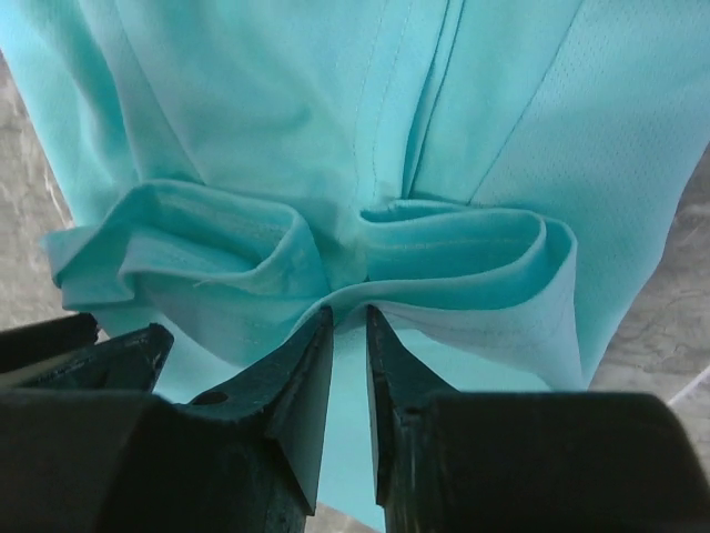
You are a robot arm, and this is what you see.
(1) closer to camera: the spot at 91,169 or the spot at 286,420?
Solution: The spot at 286,420.
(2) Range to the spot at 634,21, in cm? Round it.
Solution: Around 11 cm.
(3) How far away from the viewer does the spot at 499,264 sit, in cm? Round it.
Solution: Around 14 cm.
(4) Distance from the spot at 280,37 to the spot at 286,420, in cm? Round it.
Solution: Around 12 cm.
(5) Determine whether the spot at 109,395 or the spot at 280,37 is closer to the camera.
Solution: The spot at 109,395.
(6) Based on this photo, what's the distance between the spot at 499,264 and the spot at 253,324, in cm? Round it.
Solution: Around 9 cm.
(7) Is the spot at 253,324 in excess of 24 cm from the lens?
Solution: No.
